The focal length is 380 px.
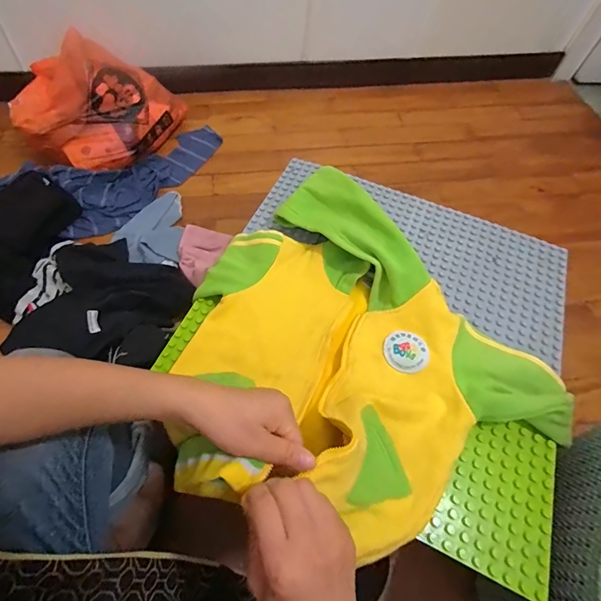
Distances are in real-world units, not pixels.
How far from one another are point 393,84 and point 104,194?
3.601ft

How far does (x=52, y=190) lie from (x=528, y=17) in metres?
1.654

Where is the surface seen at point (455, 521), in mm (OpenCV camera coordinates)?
(169, 243, 463)

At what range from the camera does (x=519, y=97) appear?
1.350m

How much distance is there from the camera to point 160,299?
0.817 metres

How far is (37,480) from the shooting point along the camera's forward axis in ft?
1.096

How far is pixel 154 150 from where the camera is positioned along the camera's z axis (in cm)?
105.1

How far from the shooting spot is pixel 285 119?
3.953 ft

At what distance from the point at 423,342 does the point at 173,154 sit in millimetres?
916

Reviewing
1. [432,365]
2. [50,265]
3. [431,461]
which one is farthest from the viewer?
[50,265]

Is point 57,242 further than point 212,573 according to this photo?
Yes

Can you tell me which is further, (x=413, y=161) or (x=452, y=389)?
(x=413, y=161)

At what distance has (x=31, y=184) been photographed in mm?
928

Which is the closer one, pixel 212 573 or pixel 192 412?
pixel 192 412

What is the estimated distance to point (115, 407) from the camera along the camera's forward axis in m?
0.315

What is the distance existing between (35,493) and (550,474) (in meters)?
0.556

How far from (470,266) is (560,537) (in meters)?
0.369

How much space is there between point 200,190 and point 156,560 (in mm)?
880

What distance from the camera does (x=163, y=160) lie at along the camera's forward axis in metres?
1.039

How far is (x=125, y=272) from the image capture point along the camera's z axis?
2.674 feet

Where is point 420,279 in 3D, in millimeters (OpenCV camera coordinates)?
(164, -33, 540)

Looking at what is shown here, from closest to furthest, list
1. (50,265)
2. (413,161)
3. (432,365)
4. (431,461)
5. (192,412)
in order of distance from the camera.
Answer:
(192,412) < (431,461) < (432,365) < (50,265) < (413,161)

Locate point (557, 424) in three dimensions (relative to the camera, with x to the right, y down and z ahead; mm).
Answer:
(313, 149, 513)
